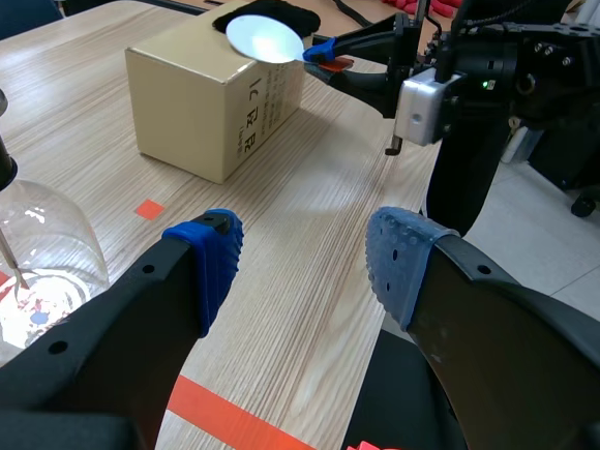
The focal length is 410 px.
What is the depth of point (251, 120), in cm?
35.6
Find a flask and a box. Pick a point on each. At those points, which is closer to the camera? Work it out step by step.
Flask: pixel (15, 264), depth ~ 18.7 cm
Box: pixel (212, 99), depth ~ 30.8 cm
Compare the depths: 18.7 < 30.8
Answer: flask
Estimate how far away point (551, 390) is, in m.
0.074
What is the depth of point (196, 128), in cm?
33.3
